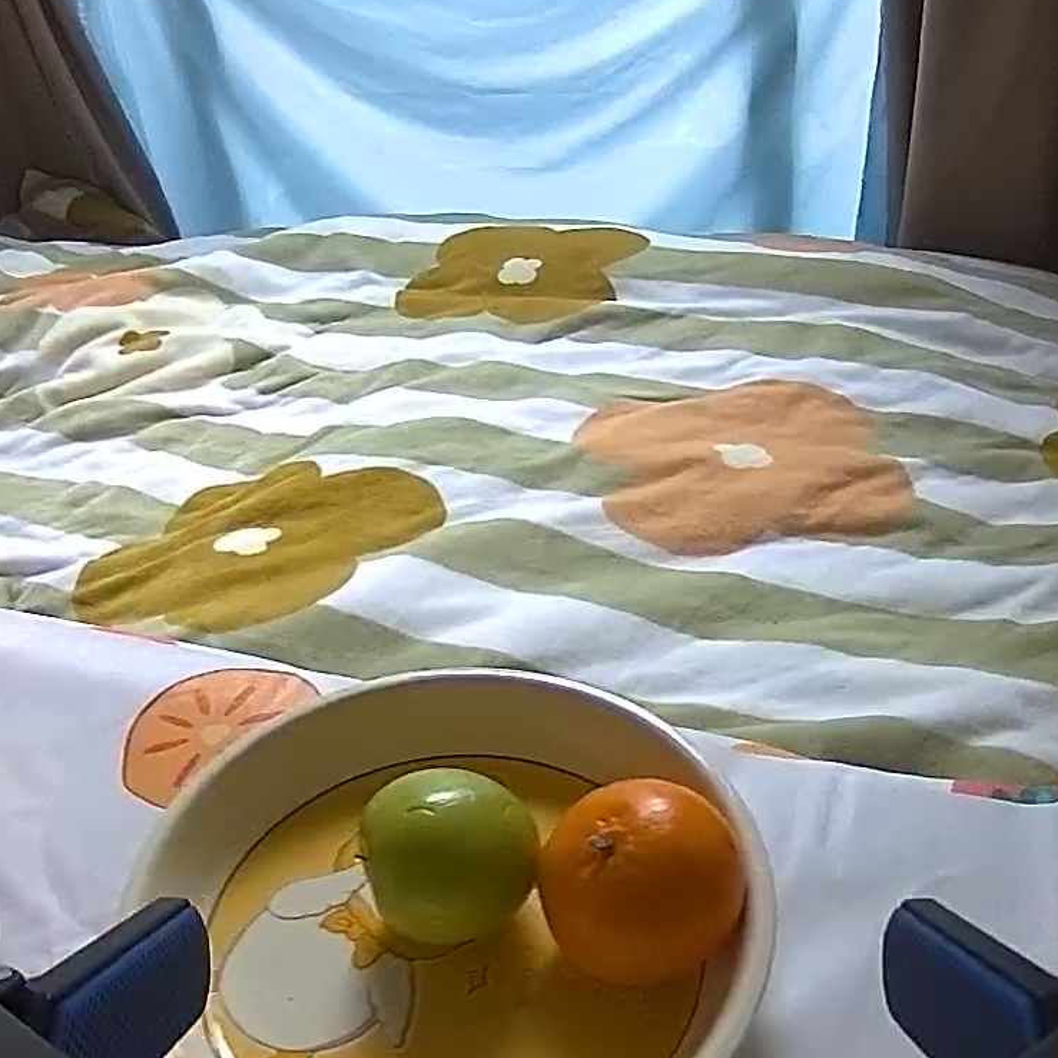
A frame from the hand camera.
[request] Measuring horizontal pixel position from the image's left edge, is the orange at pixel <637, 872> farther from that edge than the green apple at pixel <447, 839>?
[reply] yes
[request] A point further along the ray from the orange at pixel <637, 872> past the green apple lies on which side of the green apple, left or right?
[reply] left
